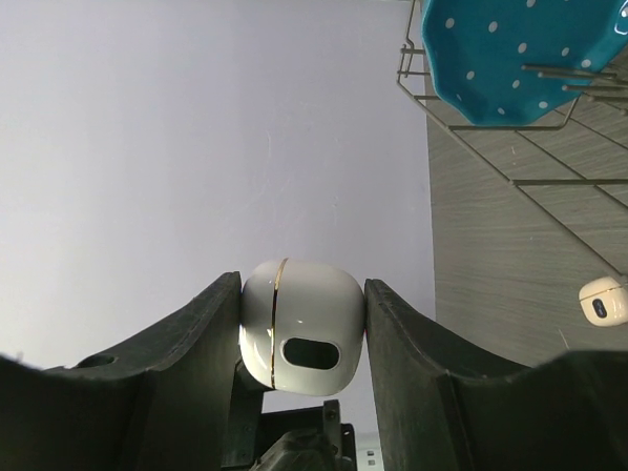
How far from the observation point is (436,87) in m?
0.313

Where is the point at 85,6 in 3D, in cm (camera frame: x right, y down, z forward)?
(-41.3, -41.3, 73.3)

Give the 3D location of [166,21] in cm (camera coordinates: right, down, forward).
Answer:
(-27.5, -39.8, 75.9)

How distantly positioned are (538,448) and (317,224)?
772 mm

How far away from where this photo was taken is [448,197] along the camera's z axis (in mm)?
714

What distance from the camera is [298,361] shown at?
0.142 m

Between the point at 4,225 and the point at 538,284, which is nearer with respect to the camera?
the point at 538,284

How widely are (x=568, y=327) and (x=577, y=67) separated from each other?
27.8 centimetres

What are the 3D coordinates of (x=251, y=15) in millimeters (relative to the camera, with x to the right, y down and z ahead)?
(-120, -424, 788)

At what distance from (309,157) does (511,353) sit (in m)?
0.490

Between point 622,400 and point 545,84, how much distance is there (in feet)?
1.267

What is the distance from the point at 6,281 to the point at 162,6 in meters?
0.569

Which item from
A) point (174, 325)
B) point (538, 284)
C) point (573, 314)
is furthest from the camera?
point (538, 284)

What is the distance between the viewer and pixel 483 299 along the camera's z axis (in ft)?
2.048

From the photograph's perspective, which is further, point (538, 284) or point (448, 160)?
point (448, 160)

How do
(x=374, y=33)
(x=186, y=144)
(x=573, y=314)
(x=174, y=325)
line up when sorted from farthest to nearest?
1. (x=374, y=33)
2. (x=186, y=144)
3. (x=573, y=314)
4. (x=174, y=325)

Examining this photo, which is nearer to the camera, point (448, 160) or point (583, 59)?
point (583, 59)

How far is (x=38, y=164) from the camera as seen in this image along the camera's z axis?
71.8 centimetres

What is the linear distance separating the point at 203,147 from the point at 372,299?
0.708 metres

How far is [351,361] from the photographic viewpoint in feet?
0.466

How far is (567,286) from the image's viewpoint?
1.510ft

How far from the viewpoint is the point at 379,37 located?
0.836 meters

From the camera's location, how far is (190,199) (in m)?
0.768
